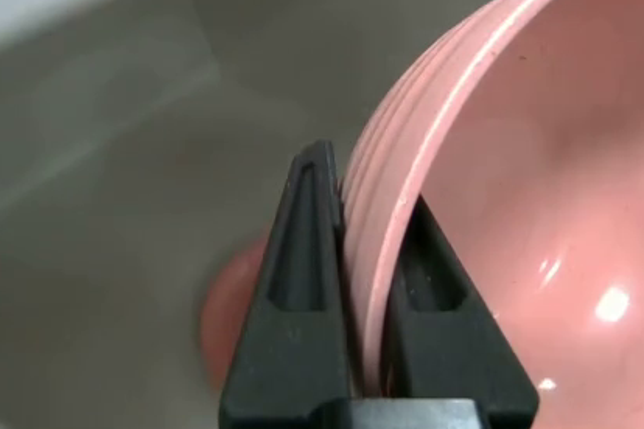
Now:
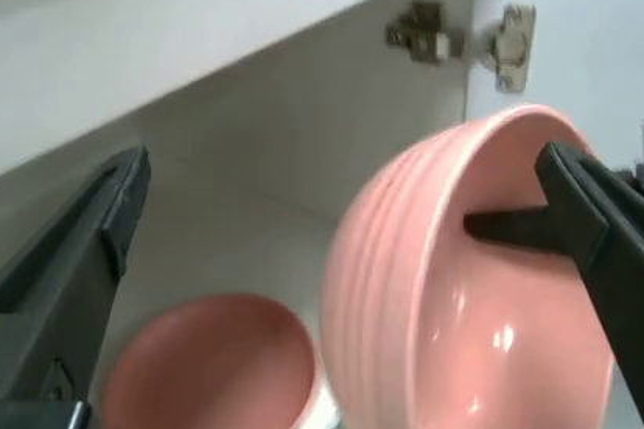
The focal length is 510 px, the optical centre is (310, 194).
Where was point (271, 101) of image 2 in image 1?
[368, 5]
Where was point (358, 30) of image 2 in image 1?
out of view
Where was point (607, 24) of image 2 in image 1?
out of view
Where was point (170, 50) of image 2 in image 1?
out of view
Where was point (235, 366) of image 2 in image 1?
hidden
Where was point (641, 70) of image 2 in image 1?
out of view
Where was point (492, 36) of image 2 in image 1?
out of view
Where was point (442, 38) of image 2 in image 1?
out of view
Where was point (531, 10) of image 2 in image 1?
out of view
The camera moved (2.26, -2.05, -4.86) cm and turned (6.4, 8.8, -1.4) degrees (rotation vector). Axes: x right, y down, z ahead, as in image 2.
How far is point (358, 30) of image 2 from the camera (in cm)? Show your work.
Match in image 1: out of view, so can't triangulate
Depth by eye ≈ 38.9 cm
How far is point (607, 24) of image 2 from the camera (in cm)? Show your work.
Match in image 1: out of view, so can't triangulate
Depth by eye ≈ 29.0 cm
